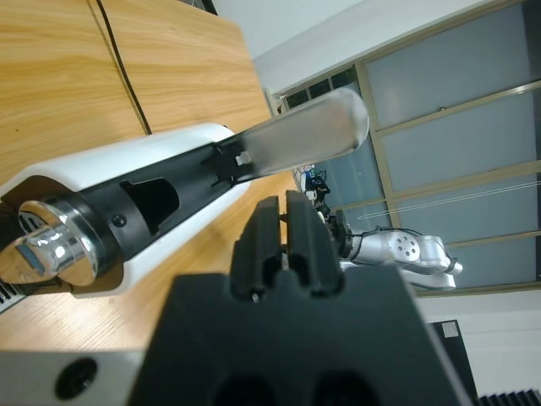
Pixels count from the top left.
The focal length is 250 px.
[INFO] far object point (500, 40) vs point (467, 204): Point (467, 204).
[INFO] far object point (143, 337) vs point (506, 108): Point (506, 108).
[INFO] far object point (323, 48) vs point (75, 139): Point (323, 48).
